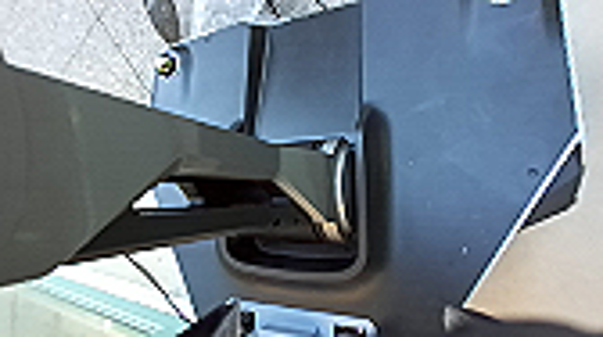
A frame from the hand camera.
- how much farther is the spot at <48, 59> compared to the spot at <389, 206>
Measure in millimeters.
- roughly 845 millimetres
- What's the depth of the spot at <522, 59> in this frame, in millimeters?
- roughly 363 millimetres
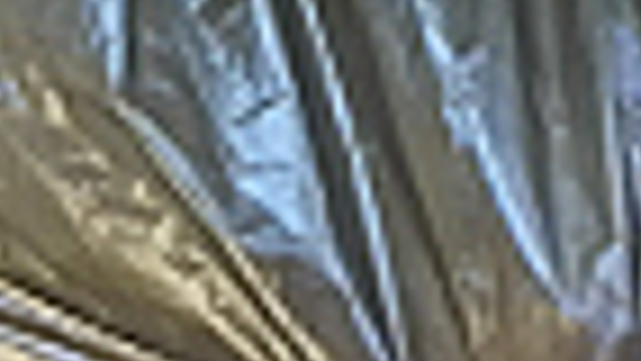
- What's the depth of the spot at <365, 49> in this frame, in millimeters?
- roughly 127 millimetres
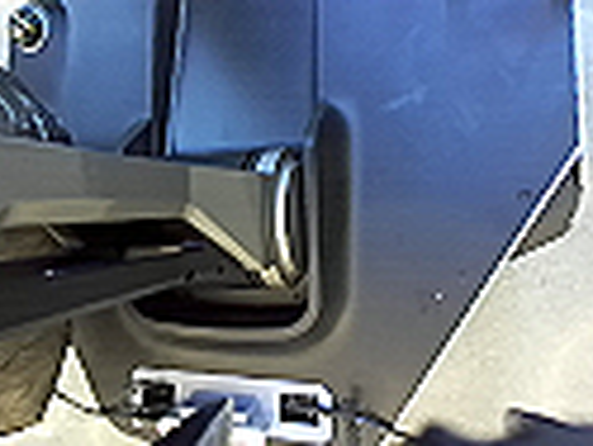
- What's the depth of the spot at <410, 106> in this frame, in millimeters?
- roughly 381 millimetres
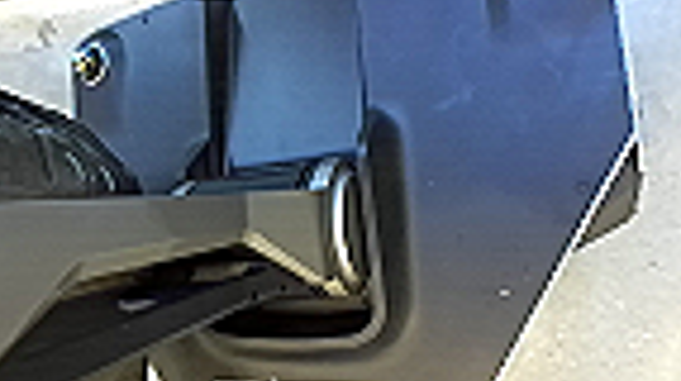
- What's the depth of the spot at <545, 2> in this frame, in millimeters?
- roughly 372 millimetres
